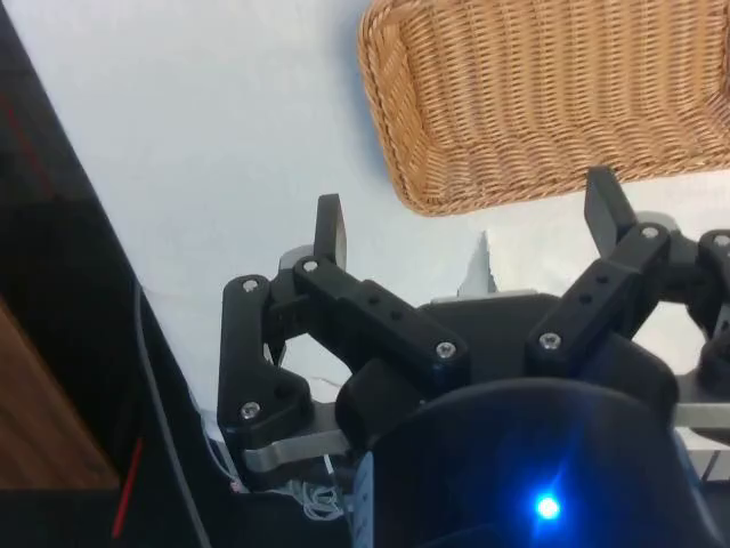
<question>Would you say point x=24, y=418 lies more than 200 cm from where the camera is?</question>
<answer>No</answer>
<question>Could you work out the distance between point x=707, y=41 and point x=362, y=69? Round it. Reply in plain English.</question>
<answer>My estimate is 27 cm.</answer>
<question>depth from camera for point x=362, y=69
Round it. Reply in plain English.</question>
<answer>Roughly 50 cm.</answer>
